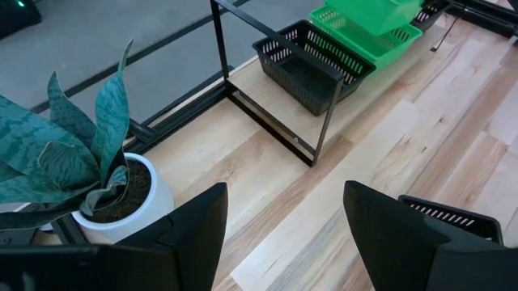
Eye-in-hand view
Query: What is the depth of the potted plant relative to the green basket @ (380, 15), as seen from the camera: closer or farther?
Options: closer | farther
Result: closer
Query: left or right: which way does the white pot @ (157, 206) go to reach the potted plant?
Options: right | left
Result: left
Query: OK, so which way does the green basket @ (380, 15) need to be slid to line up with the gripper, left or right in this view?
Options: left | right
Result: left
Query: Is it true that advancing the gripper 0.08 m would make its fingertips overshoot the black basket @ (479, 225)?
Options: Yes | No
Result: No
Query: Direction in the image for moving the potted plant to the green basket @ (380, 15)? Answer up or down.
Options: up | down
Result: up
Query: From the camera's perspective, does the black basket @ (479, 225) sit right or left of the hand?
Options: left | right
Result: right
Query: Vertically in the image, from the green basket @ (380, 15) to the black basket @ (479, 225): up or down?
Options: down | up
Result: down
